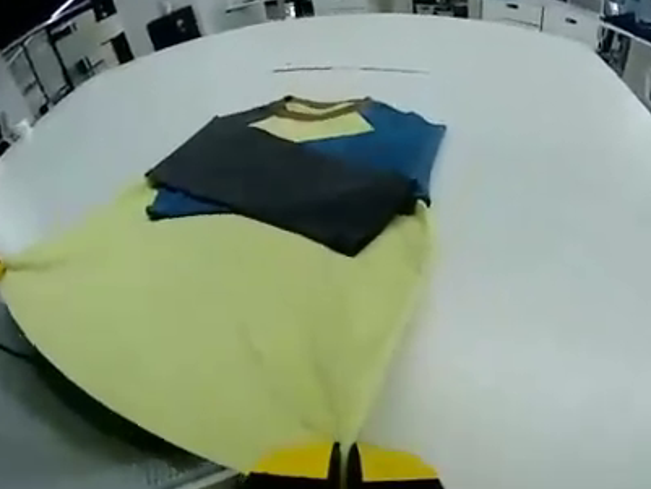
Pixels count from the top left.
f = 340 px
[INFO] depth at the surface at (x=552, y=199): 26.6 cm.
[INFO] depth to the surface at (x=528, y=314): 19.7 cm.
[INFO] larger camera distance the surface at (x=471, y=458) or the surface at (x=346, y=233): The surface at (x=346, y=233).
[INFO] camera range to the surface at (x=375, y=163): 31.9 cm.
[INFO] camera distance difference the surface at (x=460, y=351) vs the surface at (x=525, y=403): 3.1 cm.
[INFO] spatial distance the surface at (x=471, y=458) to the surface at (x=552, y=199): 24.0 cm.
